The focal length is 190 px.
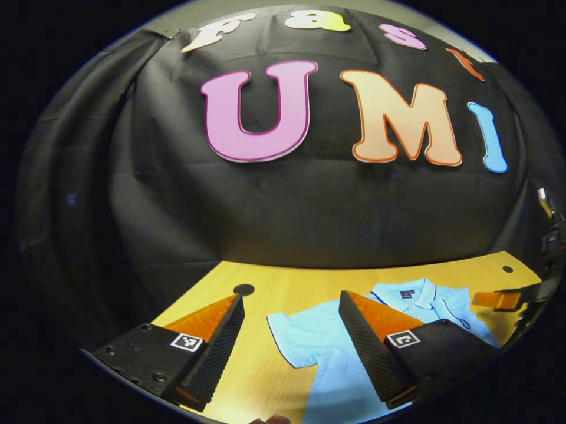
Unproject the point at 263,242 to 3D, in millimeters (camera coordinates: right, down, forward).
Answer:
(-51, 90, 486)

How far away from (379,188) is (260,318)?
0.41 metres

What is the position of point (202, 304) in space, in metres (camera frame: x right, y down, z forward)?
(-0.181, 0.232, 0.345)

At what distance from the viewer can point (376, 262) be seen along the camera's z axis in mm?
449

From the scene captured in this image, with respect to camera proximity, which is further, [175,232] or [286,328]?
[175,232]

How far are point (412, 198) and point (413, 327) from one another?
42.0cm

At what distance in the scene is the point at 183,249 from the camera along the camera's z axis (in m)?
0.52

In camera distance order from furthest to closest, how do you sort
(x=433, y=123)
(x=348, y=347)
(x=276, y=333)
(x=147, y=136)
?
(x=147, y=136) > (x=433, y=123) > (x=276, y=333) > (x=348, y=347)

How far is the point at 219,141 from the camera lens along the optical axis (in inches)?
16.49

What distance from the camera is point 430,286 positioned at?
0.30m

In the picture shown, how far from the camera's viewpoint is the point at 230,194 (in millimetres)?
454

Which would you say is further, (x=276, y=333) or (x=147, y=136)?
(x=147, y=136)

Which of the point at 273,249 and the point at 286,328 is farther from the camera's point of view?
the point at 273,249

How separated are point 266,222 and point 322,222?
13.8cm

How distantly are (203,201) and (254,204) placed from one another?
0.14 m

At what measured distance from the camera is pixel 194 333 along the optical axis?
0.247 feet

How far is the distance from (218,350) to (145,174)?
612 millimetres

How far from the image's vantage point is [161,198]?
1.595 feet

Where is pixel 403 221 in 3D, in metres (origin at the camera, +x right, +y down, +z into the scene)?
(0.301, 0.025, 0.402)

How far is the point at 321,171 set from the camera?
1.326 ft

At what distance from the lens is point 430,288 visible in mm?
293

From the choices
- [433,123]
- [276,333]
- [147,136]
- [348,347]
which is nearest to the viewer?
[348,347]
